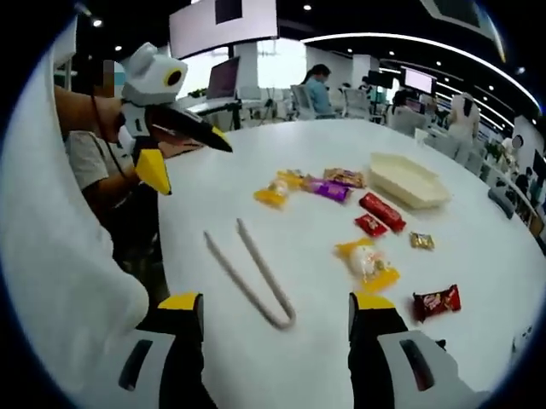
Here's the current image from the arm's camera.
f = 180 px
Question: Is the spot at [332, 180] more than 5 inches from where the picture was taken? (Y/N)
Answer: Y

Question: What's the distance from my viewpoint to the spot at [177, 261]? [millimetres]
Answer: Somewhere near 188 millimetres.

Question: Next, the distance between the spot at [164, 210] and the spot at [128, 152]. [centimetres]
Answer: roughly 15.7 centimetres

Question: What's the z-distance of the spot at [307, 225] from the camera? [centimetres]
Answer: 23.7 centimetres from the camera.

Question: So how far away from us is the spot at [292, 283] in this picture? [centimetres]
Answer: It's roughly 17.2 centimetres from the lens.

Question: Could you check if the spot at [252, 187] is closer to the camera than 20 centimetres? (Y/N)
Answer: N

